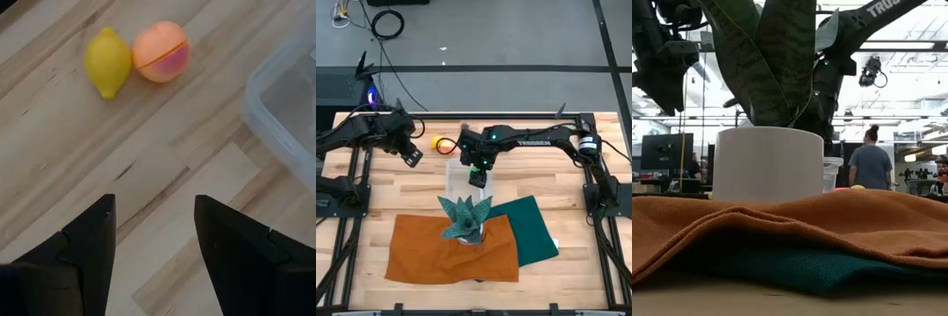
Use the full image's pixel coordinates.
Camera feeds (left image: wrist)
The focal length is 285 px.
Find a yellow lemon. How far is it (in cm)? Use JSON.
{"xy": [107, 61], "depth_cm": 24.7}
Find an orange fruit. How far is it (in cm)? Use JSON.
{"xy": [162, 50], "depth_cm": 24.2}
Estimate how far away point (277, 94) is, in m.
0.289
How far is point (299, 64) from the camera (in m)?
0.293
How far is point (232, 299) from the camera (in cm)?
7.7
